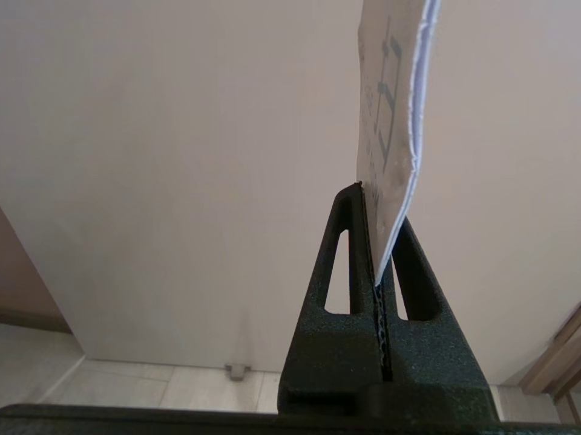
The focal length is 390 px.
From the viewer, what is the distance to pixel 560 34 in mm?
359

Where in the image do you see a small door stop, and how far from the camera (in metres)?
[236,370], 0.807 metres

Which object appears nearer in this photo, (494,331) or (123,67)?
(123,67)

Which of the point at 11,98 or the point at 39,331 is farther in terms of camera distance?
the point at 39,331

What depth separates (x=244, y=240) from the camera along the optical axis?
1.937ft

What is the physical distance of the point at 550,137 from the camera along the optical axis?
1.397ft

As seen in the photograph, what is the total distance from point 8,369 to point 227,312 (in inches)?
20.29

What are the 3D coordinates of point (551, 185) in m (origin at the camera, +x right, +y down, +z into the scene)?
(0.334, -0.041, 0.466)

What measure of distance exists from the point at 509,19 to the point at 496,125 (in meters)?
0.11

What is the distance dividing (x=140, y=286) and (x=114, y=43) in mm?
405

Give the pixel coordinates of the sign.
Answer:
(389, 120)

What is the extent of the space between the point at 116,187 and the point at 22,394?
564 millimetres

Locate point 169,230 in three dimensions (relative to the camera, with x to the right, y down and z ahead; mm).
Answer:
(-177, 20, 594)

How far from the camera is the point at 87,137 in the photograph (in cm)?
50.8

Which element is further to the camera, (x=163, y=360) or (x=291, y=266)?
(x=163, y=360)

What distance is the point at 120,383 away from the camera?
825 mm

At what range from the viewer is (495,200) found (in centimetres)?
49.0

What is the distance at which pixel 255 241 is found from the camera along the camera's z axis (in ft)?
1.93

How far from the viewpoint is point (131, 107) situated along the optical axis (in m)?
0.47
